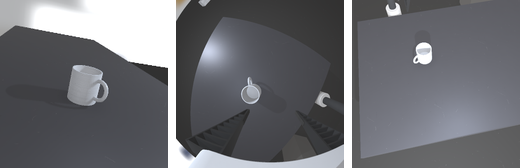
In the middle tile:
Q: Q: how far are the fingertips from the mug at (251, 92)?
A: Something like 322 millimetres.
